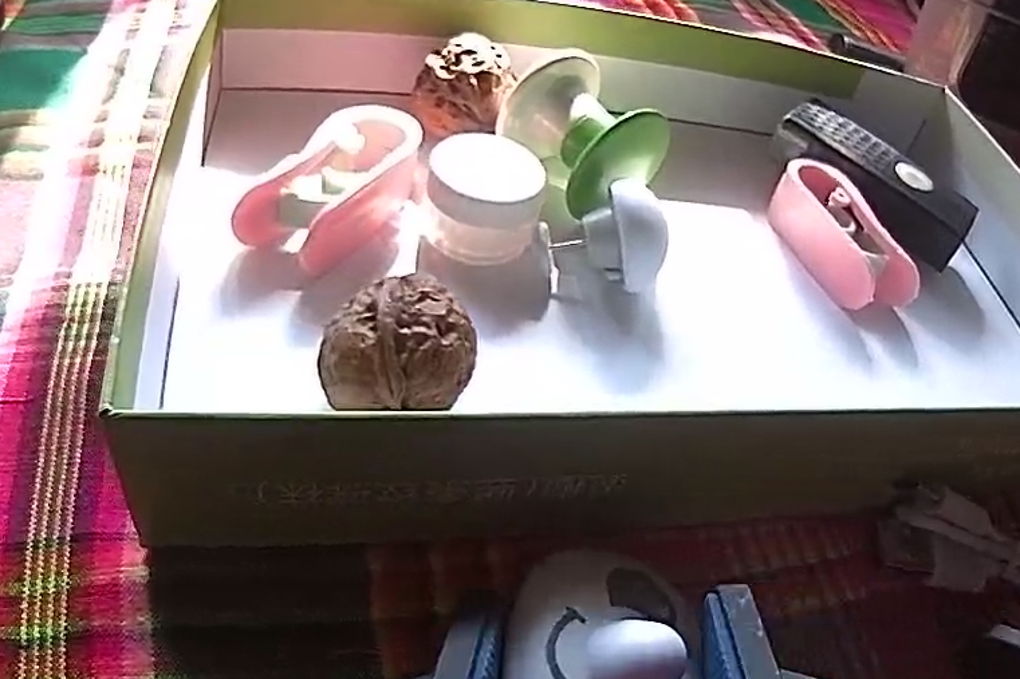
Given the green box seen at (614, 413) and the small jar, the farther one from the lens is the small jar.
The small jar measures 3 centimeters across.
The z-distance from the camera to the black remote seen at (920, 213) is 23 centimeters.
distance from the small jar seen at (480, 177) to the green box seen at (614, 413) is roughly 8 centimeters
